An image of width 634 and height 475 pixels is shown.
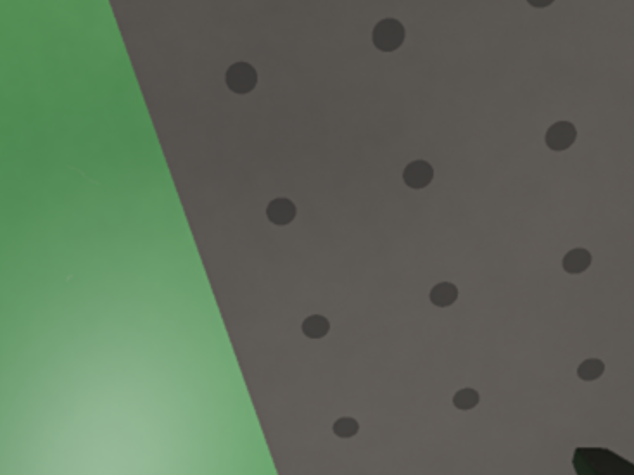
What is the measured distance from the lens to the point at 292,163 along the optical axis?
0.729ft

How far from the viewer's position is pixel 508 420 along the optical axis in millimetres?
271

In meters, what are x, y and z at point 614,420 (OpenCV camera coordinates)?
(0.110, 0.068, 0.275)

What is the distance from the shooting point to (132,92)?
0.684 feet

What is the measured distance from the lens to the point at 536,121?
0.734 ft

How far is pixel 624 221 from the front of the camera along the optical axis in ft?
0.79

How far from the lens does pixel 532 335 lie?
25.6 cm

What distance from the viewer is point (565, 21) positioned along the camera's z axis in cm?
21.2

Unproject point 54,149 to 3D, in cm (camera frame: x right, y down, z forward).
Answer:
(-8.2, -2.8, 21.3)

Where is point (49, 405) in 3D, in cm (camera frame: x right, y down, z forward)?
(-9.8, 6.1, 25.2)

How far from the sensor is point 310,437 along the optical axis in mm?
267

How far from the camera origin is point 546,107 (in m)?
0.22
